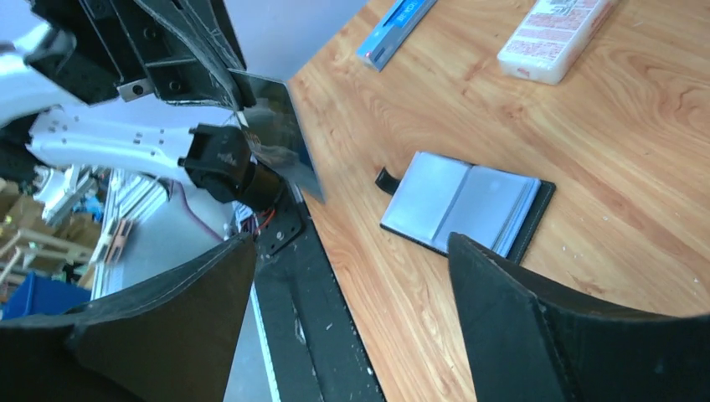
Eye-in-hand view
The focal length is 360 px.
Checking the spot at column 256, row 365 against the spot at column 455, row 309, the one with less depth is the spot at column 455, row 309.
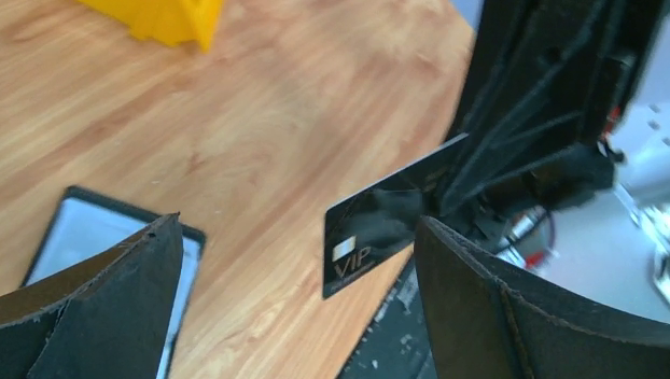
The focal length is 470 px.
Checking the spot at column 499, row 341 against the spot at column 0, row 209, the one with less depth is the spot at column 499, row 341.
